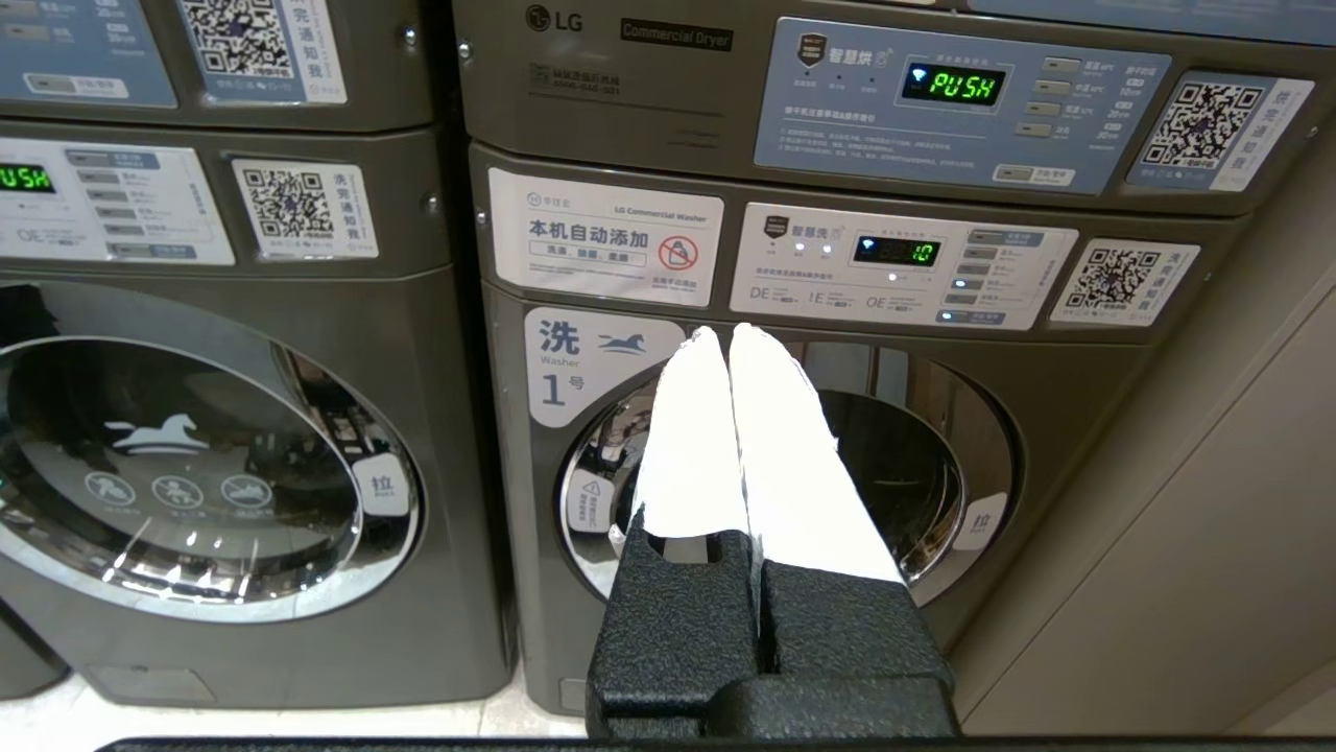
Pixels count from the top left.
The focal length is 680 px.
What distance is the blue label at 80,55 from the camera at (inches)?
Roughly 18 in
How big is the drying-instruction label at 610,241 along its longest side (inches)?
Roughly 7 in
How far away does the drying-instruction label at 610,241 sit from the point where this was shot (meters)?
Roughly 0.57 m
